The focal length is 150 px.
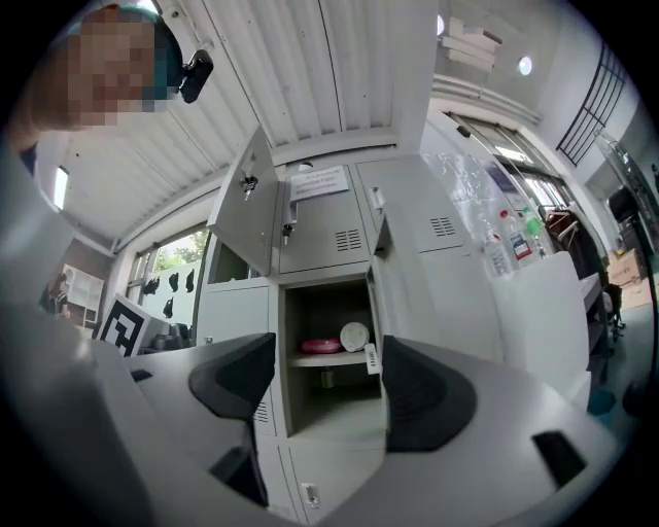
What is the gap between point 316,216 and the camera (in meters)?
0.490

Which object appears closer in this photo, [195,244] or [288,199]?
[288,199]

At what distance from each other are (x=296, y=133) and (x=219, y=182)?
972mm

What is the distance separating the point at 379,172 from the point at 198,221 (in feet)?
7.672

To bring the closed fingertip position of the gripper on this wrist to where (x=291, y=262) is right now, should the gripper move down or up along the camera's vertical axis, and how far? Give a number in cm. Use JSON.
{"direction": "up", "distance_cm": 4.5}

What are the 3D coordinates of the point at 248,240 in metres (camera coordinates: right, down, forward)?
(-0.181, -0.045, 0.328)

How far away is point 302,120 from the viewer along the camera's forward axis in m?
1.160

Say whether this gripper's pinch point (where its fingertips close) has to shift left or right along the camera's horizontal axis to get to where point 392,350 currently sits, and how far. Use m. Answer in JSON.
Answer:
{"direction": "right", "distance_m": 0.041}

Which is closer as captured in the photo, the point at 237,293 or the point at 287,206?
the point at 237,293

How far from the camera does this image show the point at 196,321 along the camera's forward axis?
114.7 cm

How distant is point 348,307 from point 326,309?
0.103 m

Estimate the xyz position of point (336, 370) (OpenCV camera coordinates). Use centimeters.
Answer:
(3.5, 50.5, 62.8)

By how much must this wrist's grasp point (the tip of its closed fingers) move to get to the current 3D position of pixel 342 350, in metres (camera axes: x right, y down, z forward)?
(0.051, 0.238, 0.353)

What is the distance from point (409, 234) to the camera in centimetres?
14.9

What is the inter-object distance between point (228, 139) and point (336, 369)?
2.083m

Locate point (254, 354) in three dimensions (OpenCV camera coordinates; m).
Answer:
(-0.036, 0.046, 0.065)

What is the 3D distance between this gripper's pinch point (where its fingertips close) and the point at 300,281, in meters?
0.319

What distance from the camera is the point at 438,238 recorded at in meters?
0.394

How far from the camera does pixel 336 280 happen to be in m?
0.418

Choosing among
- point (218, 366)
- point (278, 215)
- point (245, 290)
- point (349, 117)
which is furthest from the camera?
point (349, 117)

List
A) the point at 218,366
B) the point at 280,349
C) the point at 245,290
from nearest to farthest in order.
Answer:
the point at 218,366 < the point at 280,349 < the point at 245,290

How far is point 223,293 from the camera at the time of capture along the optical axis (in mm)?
443

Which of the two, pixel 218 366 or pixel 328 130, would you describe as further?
pixel 328 130

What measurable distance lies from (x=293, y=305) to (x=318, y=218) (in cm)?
29.9

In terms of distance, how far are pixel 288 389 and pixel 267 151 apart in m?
0.742

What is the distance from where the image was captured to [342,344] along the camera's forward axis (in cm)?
46.3

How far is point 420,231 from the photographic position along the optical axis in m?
0.411
